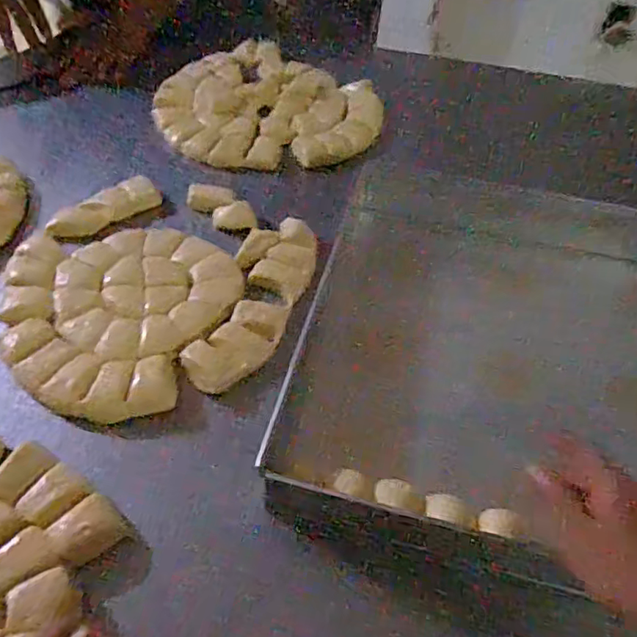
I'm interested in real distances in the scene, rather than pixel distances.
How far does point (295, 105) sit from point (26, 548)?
65.0 centimetres

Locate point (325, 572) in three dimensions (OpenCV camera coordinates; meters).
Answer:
(0.005, 0.174, 0.386)

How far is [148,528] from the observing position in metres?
0.416

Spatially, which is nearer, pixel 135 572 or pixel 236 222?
pixel 135 572

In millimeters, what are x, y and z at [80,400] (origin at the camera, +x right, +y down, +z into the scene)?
(-203, 70, 481)

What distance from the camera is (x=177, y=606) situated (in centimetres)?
37.3

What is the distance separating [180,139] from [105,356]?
1.182ft

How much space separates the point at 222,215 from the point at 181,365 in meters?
0.212

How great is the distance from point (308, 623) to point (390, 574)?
0.064 metres

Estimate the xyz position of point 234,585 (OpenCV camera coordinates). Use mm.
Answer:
(-57, 183, 386)

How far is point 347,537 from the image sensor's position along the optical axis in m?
0.401

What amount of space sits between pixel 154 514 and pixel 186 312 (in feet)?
0.639

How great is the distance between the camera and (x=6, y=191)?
0.641m

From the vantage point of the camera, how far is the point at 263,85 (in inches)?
33.19

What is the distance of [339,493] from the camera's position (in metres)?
0.422

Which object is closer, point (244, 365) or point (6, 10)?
point (244, 365)

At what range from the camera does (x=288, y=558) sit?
39.5 centimetres

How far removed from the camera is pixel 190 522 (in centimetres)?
42.0

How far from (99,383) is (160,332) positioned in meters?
0.070

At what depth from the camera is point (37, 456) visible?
1.455 feet

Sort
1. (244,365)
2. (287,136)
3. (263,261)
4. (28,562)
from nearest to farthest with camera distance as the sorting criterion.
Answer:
1. (28,562)
2. (244,365)
3. (263,261)
4. (287,136)

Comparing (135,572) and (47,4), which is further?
(47,4)

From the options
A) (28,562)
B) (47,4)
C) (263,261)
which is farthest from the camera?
(47,4)
